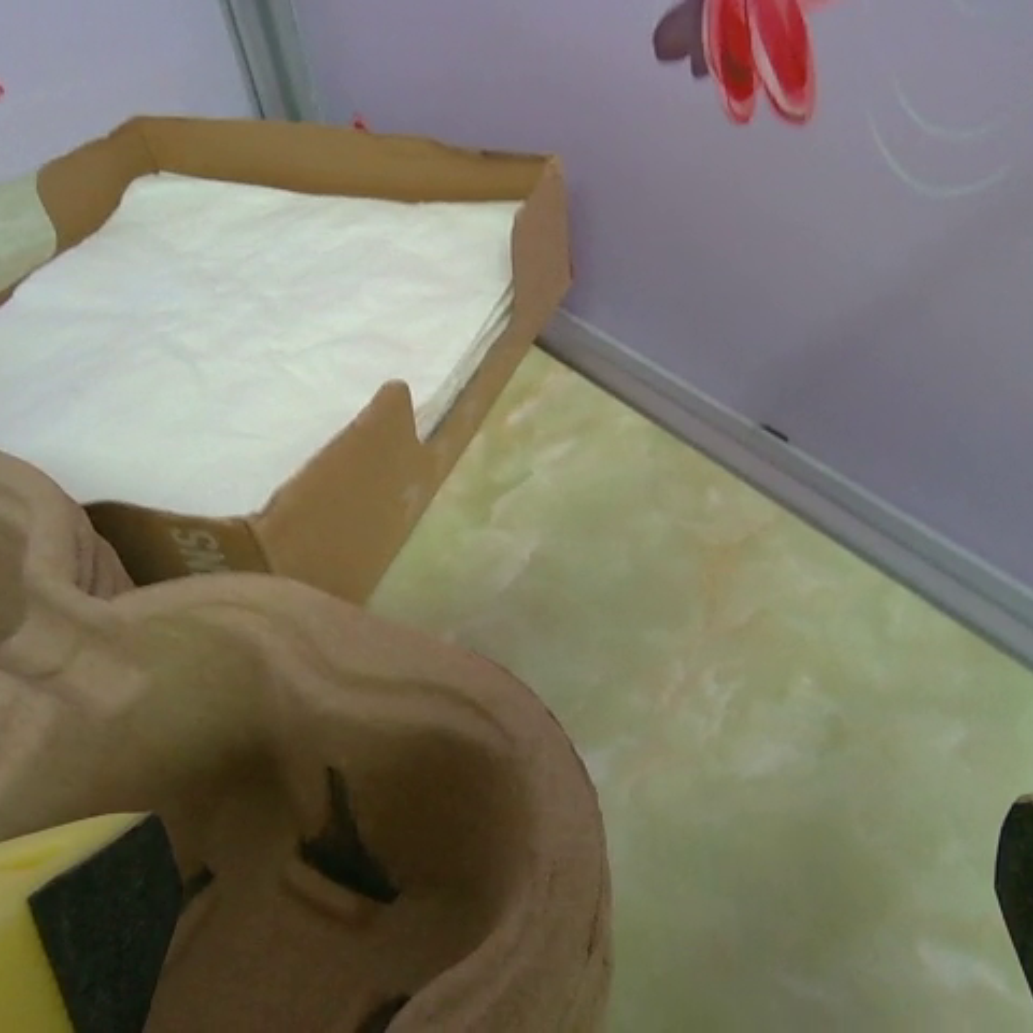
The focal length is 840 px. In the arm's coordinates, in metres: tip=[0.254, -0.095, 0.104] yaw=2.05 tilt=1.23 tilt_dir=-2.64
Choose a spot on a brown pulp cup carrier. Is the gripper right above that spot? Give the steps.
Brown pulp cup carrier: at (379, 812)
Going straight down, the gripper lands at: (596, 908)
Error right in the picture ≈ -0.036 m
Error up in the picture ≈ 0.023 m
Picture right, in the arm's axes = (cos(yaw), sin(yaw)) = (cos(2.05), sin(2.05)) = (-0.461, 0.887)
Picture up, in the arm's axes = (-sin(yaw), cos(yaw)) = (-0.887, -0.461)
Move = error right * picture right + error up * picture up = -0.036 * (-0.461, 0.887) + 0.023 * (-0.887, -0.461) = (-0.004, -0.043) m
Target = tip + move = (0.254, -0.095) + (-0.004, -0.043) = (0.250, -0.138) m
Length of the move = sqrt((-0.004)^2 + (-0.043)^2) = 0.043 m
Lined up (within 0.02 m)? 0.043 >= 0.02, so no
